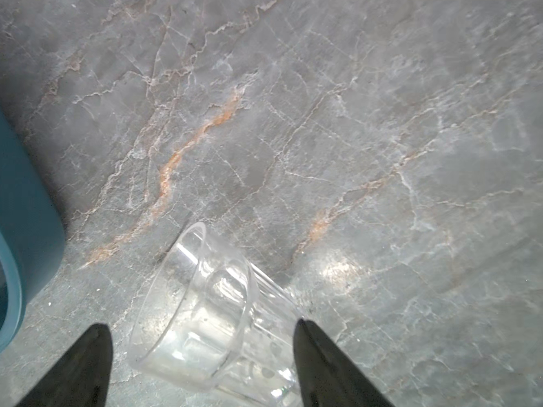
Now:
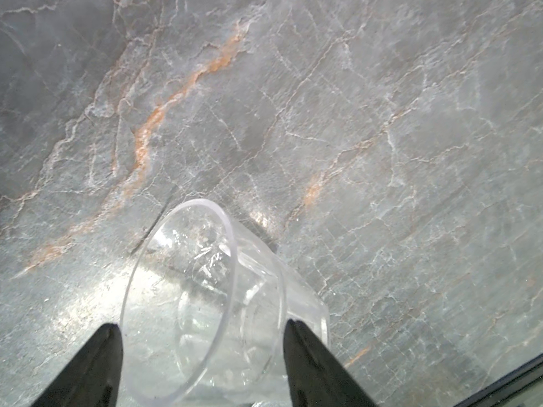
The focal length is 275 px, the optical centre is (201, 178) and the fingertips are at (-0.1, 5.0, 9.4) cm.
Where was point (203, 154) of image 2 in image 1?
[212, 187]
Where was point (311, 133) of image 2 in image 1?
[311, 173]
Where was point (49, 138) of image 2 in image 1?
[105, 172]
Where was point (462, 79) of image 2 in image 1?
[494, 119]
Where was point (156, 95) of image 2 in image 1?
[175, 143]
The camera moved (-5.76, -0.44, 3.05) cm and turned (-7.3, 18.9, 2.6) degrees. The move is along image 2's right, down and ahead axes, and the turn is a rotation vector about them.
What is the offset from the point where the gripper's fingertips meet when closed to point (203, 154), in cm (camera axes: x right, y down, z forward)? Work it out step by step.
Match in image 1: (212, 187)
Lens distortion: small
Corrected for the turn = (212, 187) rotated by (7.3, -18.9, -2.6) degrees = (118, 153)
Disparity in x = 118 - 203 = -85 px
Pixels from centre = 118 - 201 = -83 px
Depth = (focal length * move right - pixels from centre * move ahead) / disparity = (275 * (-5.76) - (-83) * 3.05) / (-85) = (-1584 - (-253.15)) / (-85) = -1330.85 / (-85) = 15.7 cm
Right of the camera = (x - centre x) * depth / focal length = (203 - 201) * 15.7 / 275 = 0.1 cm
Down from the camera = (y - centre y) * depth / focal length = (154 - 178) * 15.7 / 275 = -1.4 cm
From the fingertips = (right, down, depth) - fingertips = (0.1, -1.4, 15.7) - (-0.1, 5.0, 9.4) = (0.2, -6.4, 6.3) cm
Would the fingertips close on that exact spot? no
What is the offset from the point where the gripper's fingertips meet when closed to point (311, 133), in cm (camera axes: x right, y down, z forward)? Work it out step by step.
Match in image 1: (311, 173)
Lens distortion: small
Corrected for the turn = (311, 173) rotated by (7.3, -18.9, -2.6) degrees = (214, 136)
Disparity in x = 214 - 311 = -97 px
Pixels from centre = 214 - 201 = 13 px
Depth = (focal length * move right - pixels from centre * move ahead) / disparity = (275 * (-5.76) - 13 * 3.05) / (-97) = (-1584 - 39.65) / (-97) = -1623.65 / (-97) = 16.7 cm
Right of the camera = (x - centre x) * depth / focal length = (311 - 201) * 16.7 / 275 = 6.7 cm
Down from the camera = (y - centre y) * depth / focal length = (133 - 178) * 16.7 / 275 = -2.7 cm
From the fingertips = (right, down, depth) - fingertips = (6.7, -2.7, 16.7) - (-0.1, 5.0, 9.4) = (6.8, -7.7, 7.3) cm
Would the fingertips close on that exact spot? no
